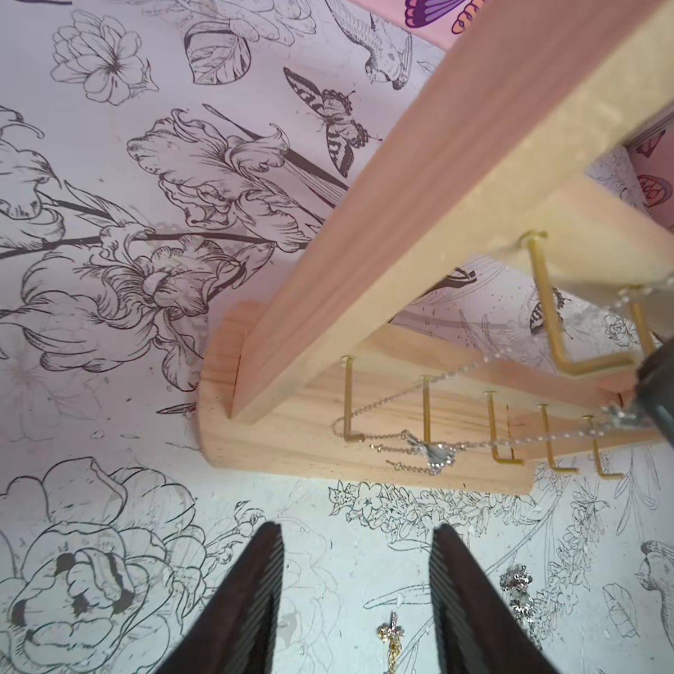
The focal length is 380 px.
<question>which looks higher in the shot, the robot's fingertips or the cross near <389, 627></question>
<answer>the robot's fingertips</answer>
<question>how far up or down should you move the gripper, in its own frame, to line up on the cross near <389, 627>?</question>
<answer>14.9cm down</answer>
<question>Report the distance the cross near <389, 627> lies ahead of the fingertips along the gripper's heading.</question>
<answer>5.8cm</answer>
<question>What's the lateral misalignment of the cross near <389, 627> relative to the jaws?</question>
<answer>1.7cm right</answer>
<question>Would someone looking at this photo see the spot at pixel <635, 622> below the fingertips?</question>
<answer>yes</answer>
